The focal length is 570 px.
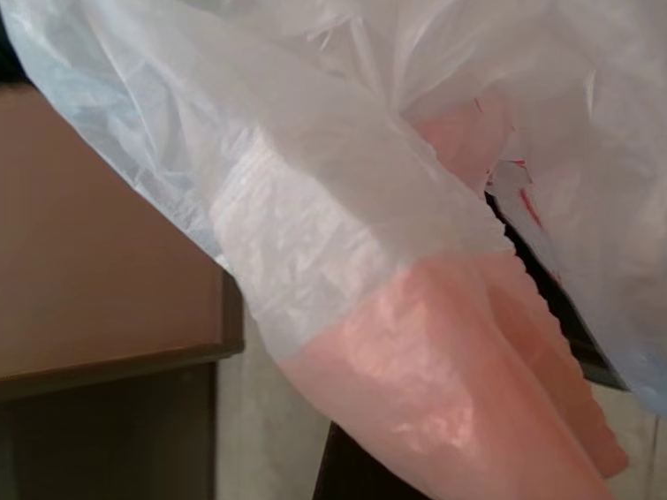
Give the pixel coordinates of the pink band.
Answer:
[443,401]

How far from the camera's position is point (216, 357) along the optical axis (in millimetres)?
869

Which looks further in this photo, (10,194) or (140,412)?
(140,412)

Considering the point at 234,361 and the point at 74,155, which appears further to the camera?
the point at 234,361

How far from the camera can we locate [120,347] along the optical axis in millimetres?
795

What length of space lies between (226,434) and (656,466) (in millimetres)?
642

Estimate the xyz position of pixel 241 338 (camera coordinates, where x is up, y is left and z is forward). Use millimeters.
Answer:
(-137, 139, 883)

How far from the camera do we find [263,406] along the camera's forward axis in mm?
835

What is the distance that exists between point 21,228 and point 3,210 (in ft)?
0.090

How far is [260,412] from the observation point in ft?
2.761

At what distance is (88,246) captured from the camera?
75.1cm

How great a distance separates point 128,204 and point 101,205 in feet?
0.116

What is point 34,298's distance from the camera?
0.720 metres

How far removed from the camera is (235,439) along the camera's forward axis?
88.4 cm

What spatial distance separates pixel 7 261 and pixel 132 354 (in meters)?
0.203

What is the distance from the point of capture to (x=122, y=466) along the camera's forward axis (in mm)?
824

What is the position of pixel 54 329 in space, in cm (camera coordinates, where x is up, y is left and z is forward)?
(-10.0, 35.0, 73.8)
